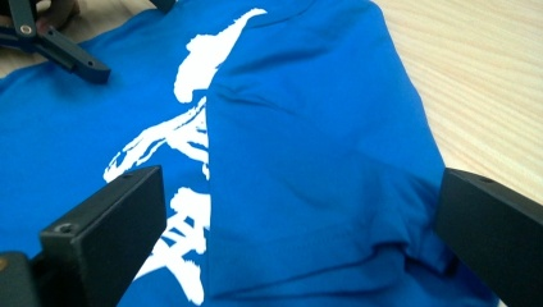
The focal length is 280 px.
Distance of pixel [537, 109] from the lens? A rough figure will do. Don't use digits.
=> seventeen centimetres
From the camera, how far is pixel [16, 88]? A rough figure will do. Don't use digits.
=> twenty-one centimetres
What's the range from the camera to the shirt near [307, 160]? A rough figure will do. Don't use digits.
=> fifteen centimetres
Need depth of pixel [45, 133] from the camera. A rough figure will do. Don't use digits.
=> eighteen centimetres
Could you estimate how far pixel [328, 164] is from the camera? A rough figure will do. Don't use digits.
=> fifteen centimetres
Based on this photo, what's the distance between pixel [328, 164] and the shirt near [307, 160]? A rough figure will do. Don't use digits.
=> one centimetre
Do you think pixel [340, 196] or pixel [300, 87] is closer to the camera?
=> pixel [340, 196]
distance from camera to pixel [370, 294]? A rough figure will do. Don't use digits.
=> eleven centimetres
